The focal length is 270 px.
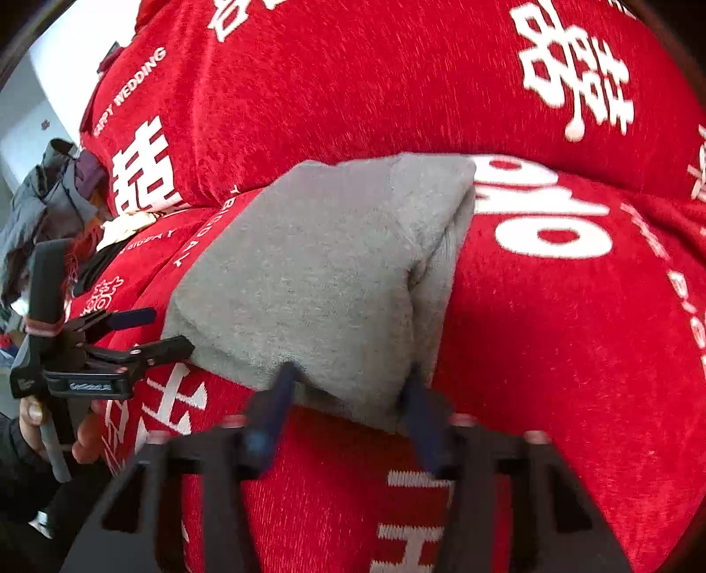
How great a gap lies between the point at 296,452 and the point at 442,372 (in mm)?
90

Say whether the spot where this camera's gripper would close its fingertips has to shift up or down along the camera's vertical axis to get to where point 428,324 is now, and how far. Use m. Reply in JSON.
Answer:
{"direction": "up", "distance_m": 0.024}

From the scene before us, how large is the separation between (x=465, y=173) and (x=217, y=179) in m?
0.436

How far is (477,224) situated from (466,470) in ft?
0.661

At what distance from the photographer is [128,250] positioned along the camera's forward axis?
0.511 m

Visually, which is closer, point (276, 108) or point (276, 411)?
point (276, 411)

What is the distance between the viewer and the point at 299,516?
106 mm

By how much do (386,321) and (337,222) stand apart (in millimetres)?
87

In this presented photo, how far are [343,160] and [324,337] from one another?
0.992ft

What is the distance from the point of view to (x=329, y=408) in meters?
0.133

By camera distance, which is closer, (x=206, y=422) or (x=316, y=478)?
(x=316, y=478)

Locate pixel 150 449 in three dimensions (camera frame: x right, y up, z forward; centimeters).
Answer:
(-6.0, -4.6, 5.7)

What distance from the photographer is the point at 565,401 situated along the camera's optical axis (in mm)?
98

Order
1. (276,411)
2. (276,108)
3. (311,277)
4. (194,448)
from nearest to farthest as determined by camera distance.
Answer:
(194,448) → (276,411) → (311,277) → (276,108)

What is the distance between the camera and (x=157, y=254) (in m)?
0.447

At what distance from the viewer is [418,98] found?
9.33 inches

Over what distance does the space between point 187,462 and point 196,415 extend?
0.411 ft

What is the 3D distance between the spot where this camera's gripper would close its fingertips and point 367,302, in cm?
3.7

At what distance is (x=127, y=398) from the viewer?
116 mm

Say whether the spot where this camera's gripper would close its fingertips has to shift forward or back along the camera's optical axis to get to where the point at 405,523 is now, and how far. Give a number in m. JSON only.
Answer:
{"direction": "back", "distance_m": 0.038}

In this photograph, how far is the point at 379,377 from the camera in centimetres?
11.5

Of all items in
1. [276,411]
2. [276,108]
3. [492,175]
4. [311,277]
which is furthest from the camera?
[276,108]

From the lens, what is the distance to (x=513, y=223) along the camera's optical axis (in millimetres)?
193

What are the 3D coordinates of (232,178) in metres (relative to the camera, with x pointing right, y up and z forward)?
(-0.207, 0.222, 0.425)

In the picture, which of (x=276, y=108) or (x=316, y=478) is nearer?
(x=316, y=478)

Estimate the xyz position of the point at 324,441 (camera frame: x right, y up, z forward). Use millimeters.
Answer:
(-12, -75, 130)

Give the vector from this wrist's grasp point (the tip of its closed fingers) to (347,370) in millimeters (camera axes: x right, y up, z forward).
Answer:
(-1, 5, -10)
